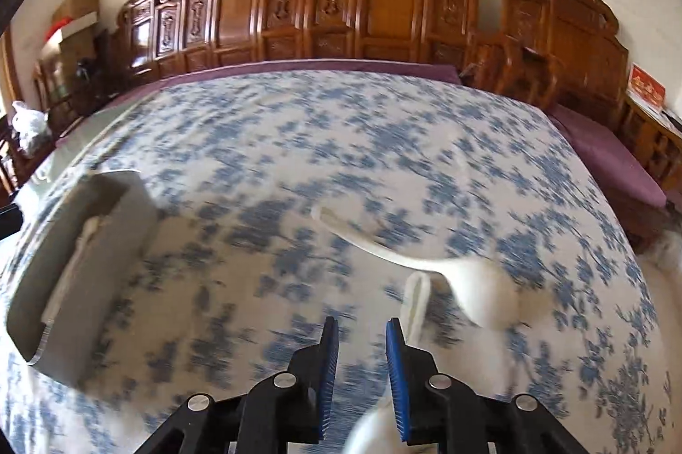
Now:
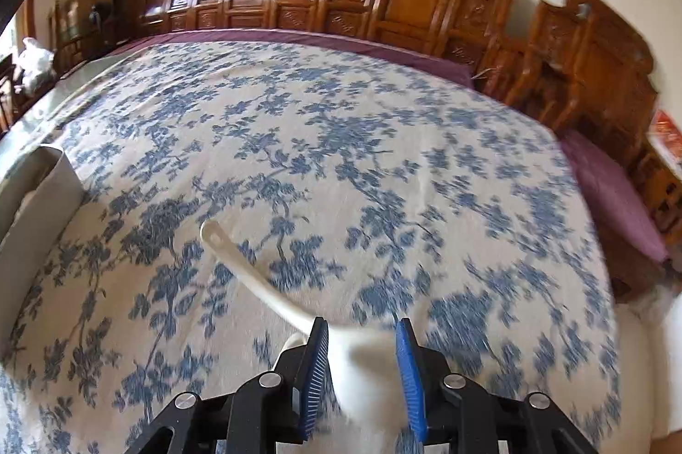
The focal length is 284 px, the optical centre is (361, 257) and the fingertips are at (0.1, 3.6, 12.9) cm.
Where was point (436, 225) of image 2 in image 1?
[481, 191]
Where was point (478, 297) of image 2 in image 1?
[526, 235]
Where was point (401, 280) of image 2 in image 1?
[472, 229]
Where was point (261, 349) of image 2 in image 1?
[392, 291]
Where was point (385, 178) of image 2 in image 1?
[433, 164]
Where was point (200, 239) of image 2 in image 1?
[313, 223]
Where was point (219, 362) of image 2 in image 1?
[360, 309]
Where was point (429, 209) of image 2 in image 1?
[472, 181]
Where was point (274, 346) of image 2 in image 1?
[402, 287]
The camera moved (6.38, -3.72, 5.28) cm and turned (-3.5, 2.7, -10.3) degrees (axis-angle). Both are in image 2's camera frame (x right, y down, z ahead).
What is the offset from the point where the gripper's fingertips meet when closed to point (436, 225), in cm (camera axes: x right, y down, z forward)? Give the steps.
In image 1: (481, 191)
Lens distortion: too large to triangulate
Depth by eye ≈ 21.9 cm
Right of the camera = (x − centre x) × depth / focal length = (436 − 361) × 21.9 / 284 = 5.8 cm
Down from the camera = (y − centre y) × depth / focal length = (225 − 257) × 21.9 / 284 = -2.5 cm
Offset = (right, down, depth) − fingertips = (5.8, -2.5, 21.9) − (0.1, 3.6, 12.9) = (5.7, -6.1, 9.0) cm
Between the fingers? no
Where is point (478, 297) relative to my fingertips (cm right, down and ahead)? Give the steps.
In image 1: (526, 235)
Lens distortion: noticeable, but triangulation still works here
Without the rotation = (526, 235) rotated by (3.5, -2.7, 10.3) degrees = (512, 246)
Disparity in y = 246 − 297 = -51 px
Pixels from centre = 246 − 257 = -11 px
Depth = (focal length × move down − pixels from centre × move ahead) / disparity = (284 × (-3.72) − (-11) × 5.28) / (-51) = (-1056.48 − (-58.08)) / (-51) = -998.4 / (-51) = 19.6 cm
Right of the camera ≈ 8.7 cm
Down from the camera ≈ 3.0 cm
Offset = (right, down, depth) − fingertips = (8.7, 3.0, 19.6) − (0.1, 3.6, 12.9) = (8.6, -0.6, 6.7) cm
Between the fingers? no
